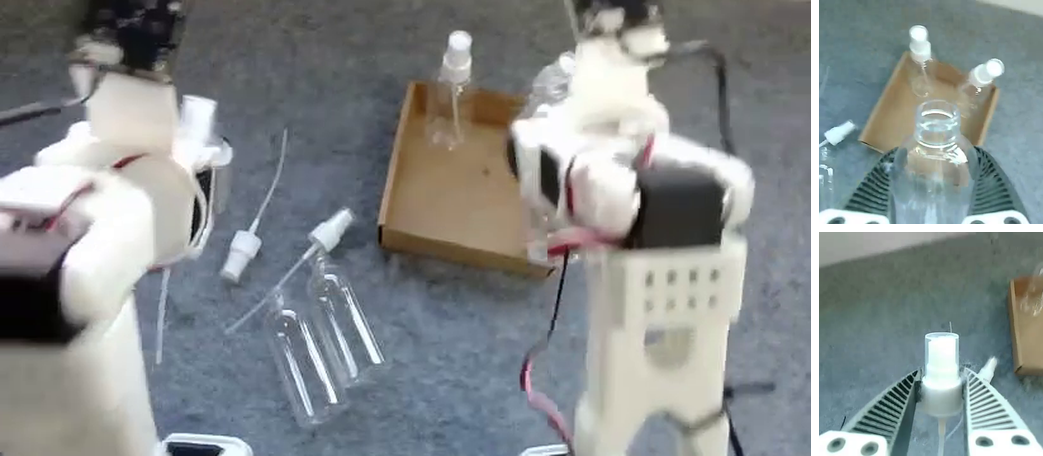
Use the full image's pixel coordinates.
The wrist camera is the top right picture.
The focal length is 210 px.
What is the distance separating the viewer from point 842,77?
353mm

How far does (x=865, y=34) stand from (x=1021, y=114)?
299 mm

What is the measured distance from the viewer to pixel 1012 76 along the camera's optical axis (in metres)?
0.359

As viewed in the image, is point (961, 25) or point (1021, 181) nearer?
point (1021, 181)

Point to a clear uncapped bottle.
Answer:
(936, 140)

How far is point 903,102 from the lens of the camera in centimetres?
34.0

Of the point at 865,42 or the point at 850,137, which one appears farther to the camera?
the point at 865,42

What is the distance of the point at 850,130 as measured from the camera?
0.317m

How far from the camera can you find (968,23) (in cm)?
38.7

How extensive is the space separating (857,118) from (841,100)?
0.041 m

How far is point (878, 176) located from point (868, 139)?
0.698 ft

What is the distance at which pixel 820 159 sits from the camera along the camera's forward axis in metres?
0.314

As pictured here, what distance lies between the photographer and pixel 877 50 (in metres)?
0.369

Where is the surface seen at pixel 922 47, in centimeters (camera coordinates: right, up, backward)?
(-0.9, 7.0, -23.2)

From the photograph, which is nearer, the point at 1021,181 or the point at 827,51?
the point at 1021,181

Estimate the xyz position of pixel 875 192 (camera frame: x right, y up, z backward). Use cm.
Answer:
(-2.2, -3.2, -8.5)

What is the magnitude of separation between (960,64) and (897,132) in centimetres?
15.7

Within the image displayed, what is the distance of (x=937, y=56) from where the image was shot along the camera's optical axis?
1.205 feet
